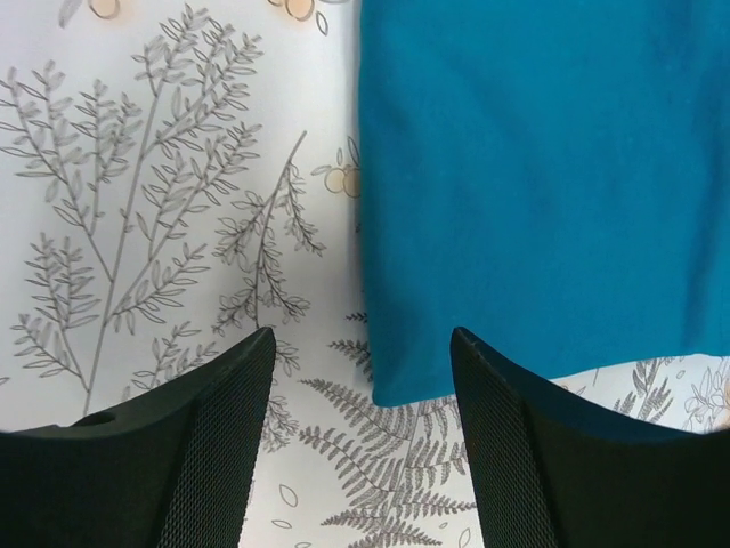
Straight-line range from the fingertips to the teal-blue t-shirt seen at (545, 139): 0.11 m.
